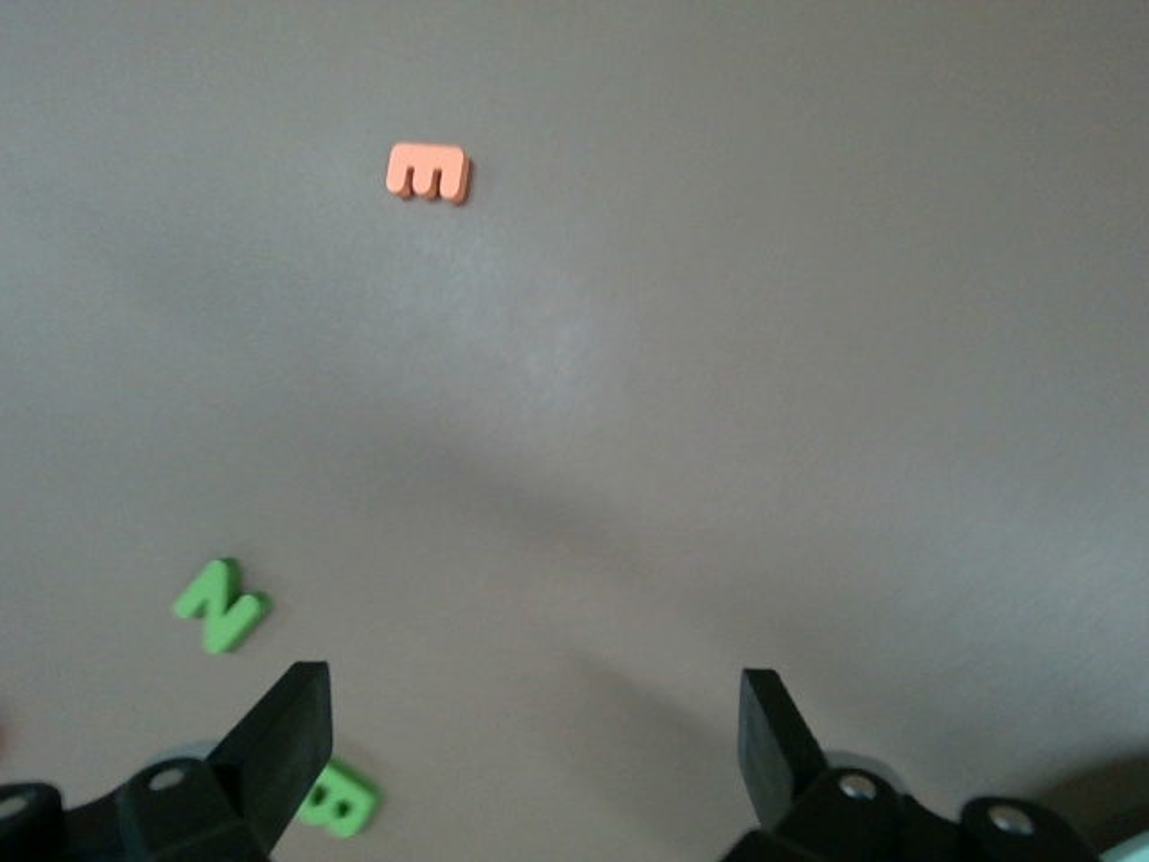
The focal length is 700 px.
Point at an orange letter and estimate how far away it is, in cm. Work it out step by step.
Pixel: (429, 173)
Edge pixels: (389, 168), (469, 176)
Size in the image = sqrt((469 - 389)^2 + (176 - 168)^2) = 80 px
Actual size: about 3.4 cm
Depth = focal length * actual size / size in the image = 700 * 3.4 / 80 = 29.8 cm
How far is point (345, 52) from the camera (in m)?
0.29
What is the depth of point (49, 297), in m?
0.32
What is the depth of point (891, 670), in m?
0.25
